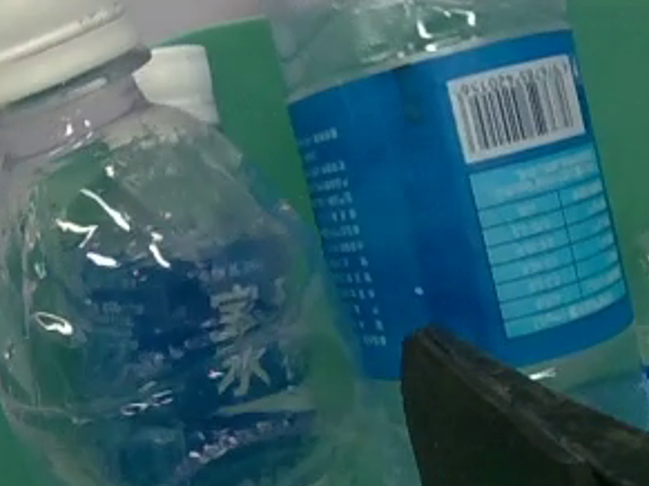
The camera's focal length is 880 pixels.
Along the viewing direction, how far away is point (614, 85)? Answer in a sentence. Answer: I'd estimate 224 millimeters.
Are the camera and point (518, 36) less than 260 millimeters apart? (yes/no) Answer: yes
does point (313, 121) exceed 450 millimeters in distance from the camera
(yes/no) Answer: no
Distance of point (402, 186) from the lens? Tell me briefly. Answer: Looks like 178 millimeters.
